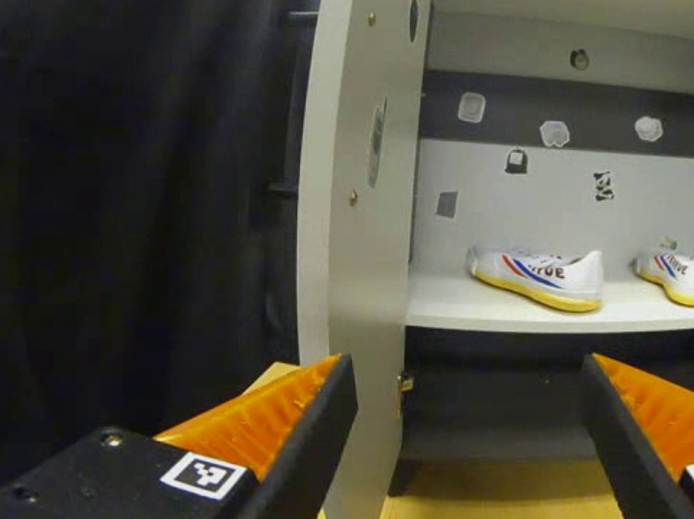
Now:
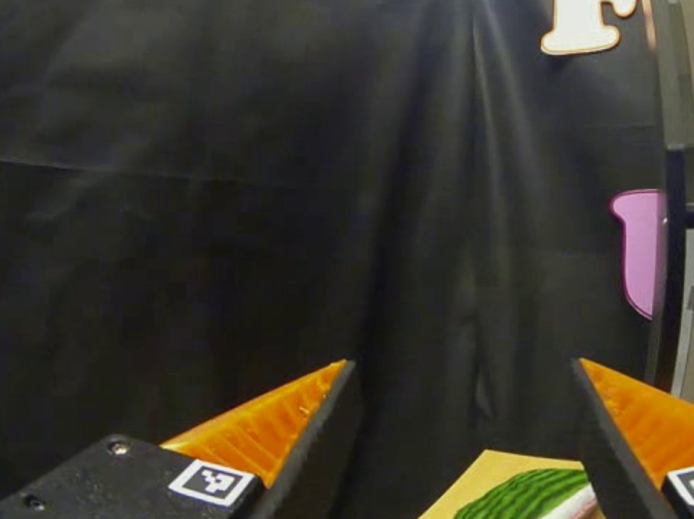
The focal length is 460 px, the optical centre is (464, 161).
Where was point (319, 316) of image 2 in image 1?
[116, 204]
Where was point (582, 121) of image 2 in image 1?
hidden
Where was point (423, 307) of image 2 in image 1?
[212, 213]
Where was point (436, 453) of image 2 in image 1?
[230, 364]
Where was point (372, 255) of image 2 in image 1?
[167, 155]
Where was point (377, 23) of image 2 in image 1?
out of view
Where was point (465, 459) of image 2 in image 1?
[258, 371]
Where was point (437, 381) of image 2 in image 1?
[226, 289]
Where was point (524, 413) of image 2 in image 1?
hidden
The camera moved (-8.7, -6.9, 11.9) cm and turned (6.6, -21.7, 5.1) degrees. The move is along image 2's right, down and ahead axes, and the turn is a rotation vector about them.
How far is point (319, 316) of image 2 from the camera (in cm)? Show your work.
Same point in image 1: (116, 204)
Lens distortion: too large to triangulate
Depth ≈ 66.3 cm
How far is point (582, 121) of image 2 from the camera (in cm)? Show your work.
Same point in image 1: hidden, so can't triangulate
Depth ≈ 97.4 cm
